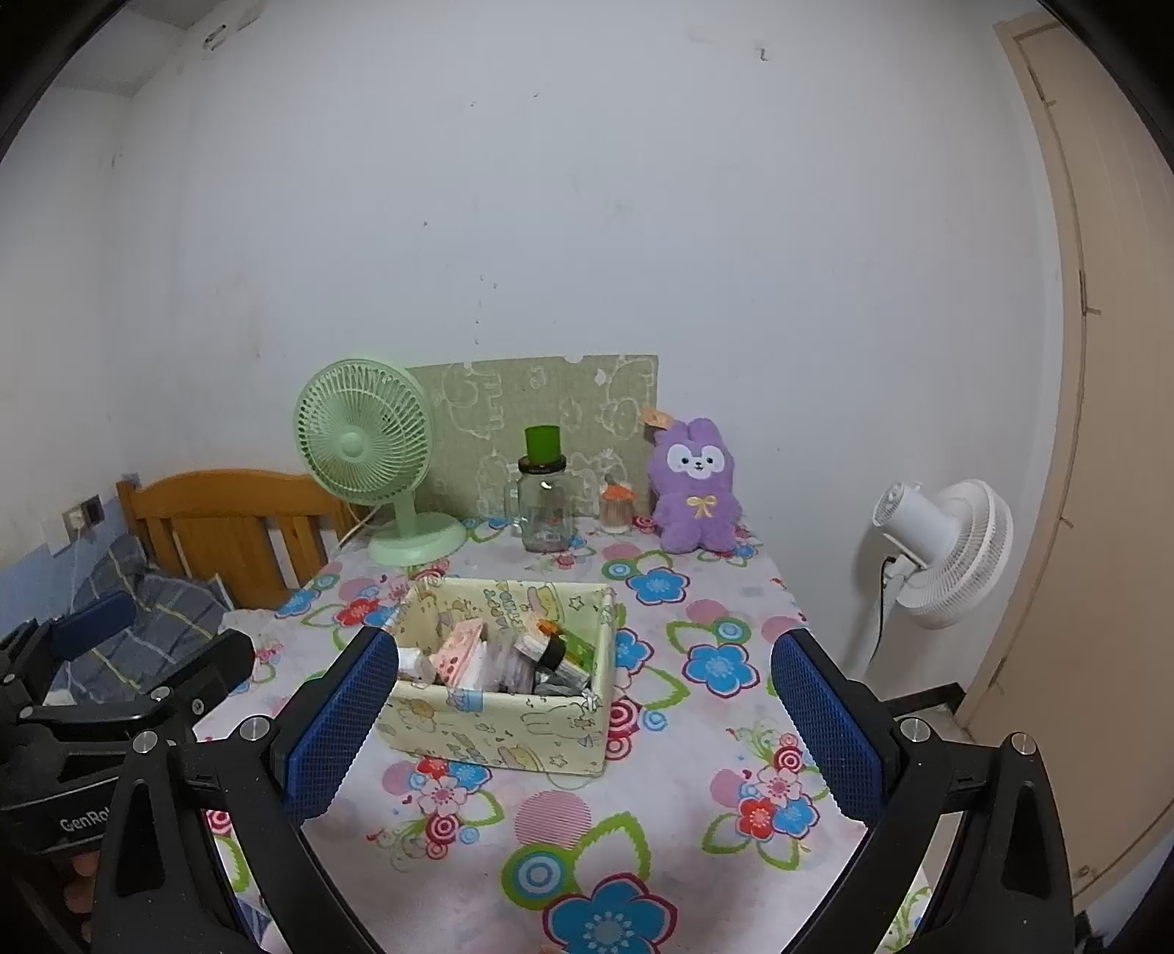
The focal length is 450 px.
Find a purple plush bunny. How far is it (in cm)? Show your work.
Position in the image: (690, 468)
Endpoints: (656, 491), (731, 483)
Apparent span = √((731 - 656)² + (491 - 483)²) = 75 px
Actual span ≈ 11.9 cm
Distance = focal length × actual span / apparent span = 450 × 11.9 / 75 = 71.4 cm
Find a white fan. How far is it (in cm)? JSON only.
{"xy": [952, 538], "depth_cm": 59.2}
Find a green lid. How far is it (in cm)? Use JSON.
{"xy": [544, 445], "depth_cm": 64.5}
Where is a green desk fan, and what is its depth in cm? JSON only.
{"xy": [360, 419], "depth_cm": 53.5}
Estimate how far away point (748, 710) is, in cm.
37.6
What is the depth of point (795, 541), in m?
0.83
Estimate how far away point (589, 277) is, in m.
0.67
